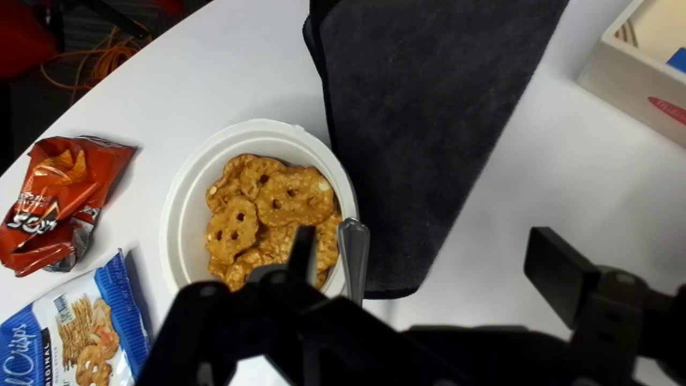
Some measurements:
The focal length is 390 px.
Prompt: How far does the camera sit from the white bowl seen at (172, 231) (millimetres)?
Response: 295 mm.

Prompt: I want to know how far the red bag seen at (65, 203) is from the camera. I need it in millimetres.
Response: 365 mm.

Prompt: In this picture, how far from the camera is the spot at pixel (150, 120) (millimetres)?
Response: 393 mm.

